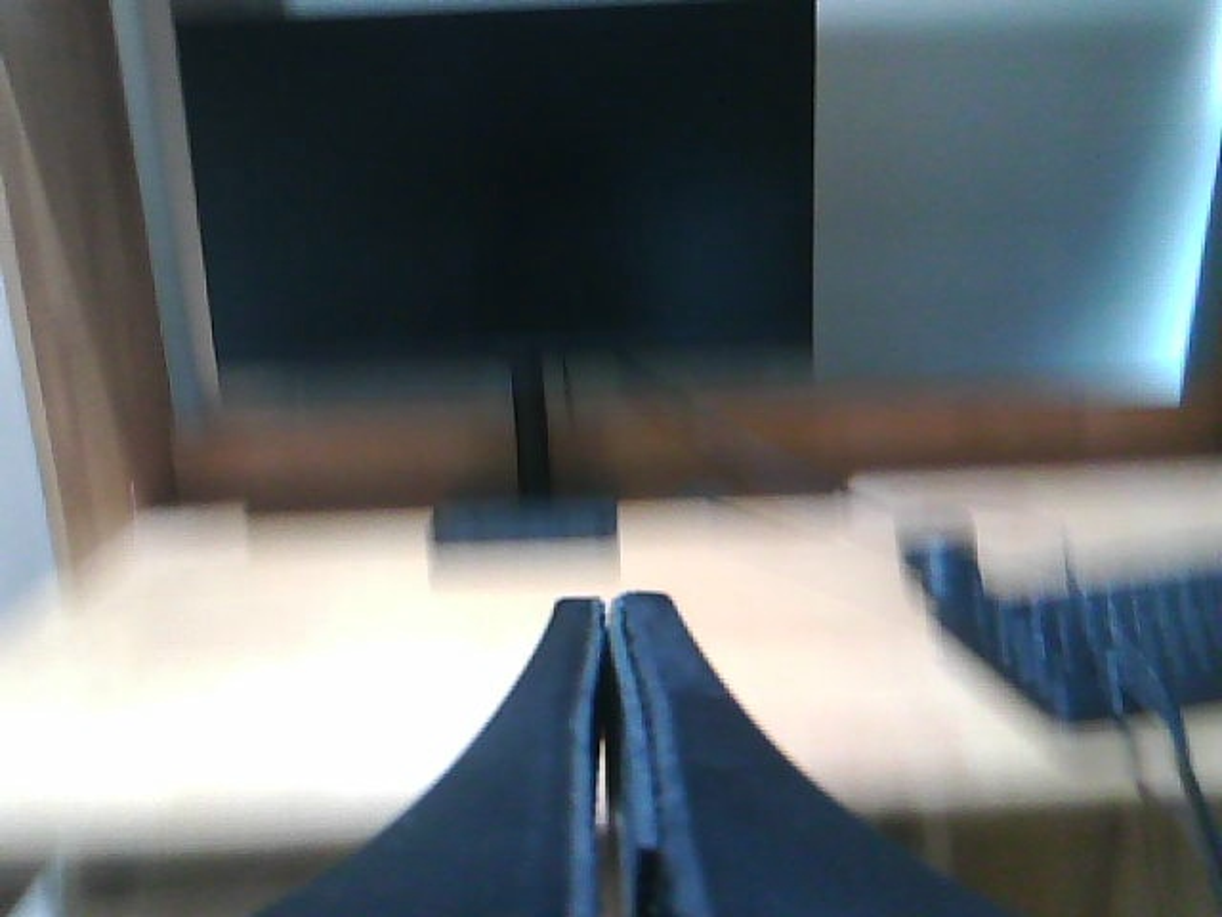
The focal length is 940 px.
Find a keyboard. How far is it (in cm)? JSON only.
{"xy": [1070, 623], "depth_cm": 61.9}
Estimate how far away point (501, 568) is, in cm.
81.4
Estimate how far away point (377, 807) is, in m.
0.53
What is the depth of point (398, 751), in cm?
56.2
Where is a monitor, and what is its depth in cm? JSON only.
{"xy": [508, 190], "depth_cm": 85.1}
